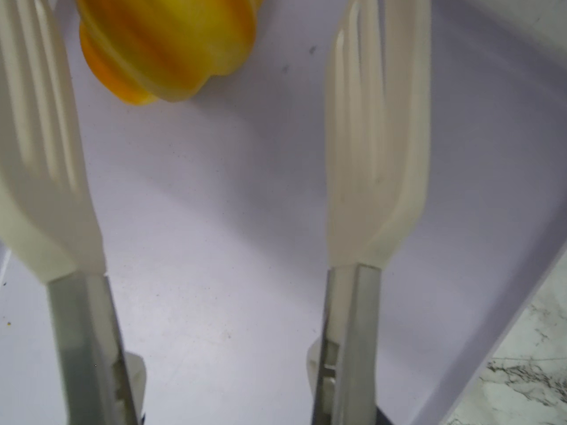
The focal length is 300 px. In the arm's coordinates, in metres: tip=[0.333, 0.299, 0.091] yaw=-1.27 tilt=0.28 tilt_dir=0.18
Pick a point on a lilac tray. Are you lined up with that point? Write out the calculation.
Lilac tray: at (206, 170)
Going straight down, the gripper lands at: (232, 294)
Offset right in the image ≈ -0.013 m
Offset up in the image ≈ 0.064 m
Image right, in the arm's axes = (cos(yaw), sin(yaw)) = (cos(-1.27), sin(-1.27)) = (0.296, -0.955)
Image up, in the arm's axes = (-sin(yaw), cos(yaw)) = (0.955, 0.296)
Move = offset right × image right + offset up × image up = -0.013 × (0.296, -0.955) + 0.064 × (0.955, 0.296) = (0.057, 0.031) m
Target = tip + move = (0.333, 0.299) + (0.057, 0.031) = (0.390, 0.330) m
Length of the move = √(0.057² + 0.031²) = 0.065 m
Lined up (within 0.02 m)? 0.065 ≥ 0.02, so no
